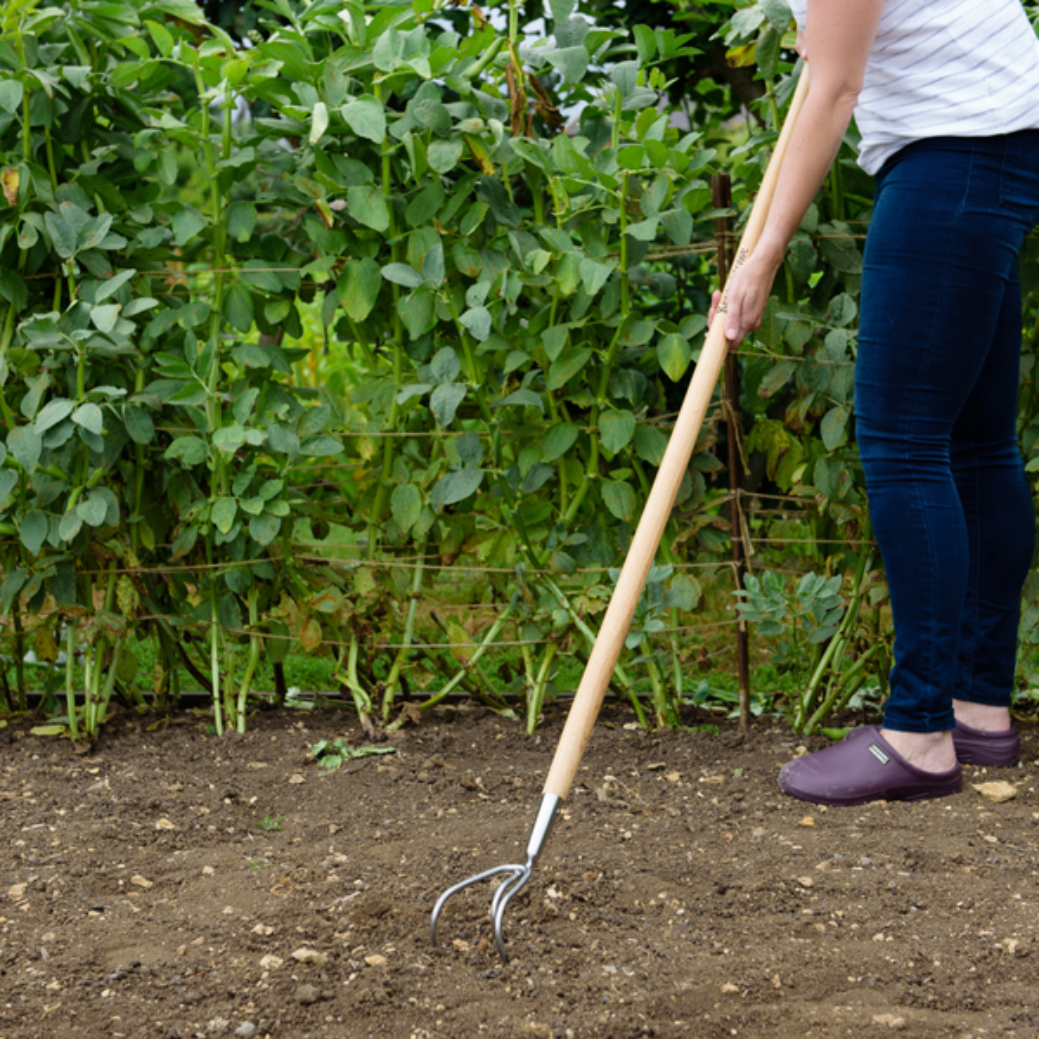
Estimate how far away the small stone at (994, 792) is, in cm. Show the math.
Opposite edges: (974, 789), (1017, 789)
Physical size ≈ 6.4 cm
Size in pixels = 1017 − 974 = 43 px
Focal length ≈ 2890 px
Depth = focal length × physical size / size in pixels = 2890 × 6.4 / 43 = 430.1 cm
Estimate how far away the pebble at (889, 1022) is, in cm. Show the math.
Opposite edges: (872, 1016), (906, 1024)
Physical size ≈ 4.5 cm
Size in pixels = √((906 − 872)² + (1024 − 1016)²) = 35 px
Depth = focal length × physical size / size in pixels = 2890 × 4.5 / 35 = 371.6 cm
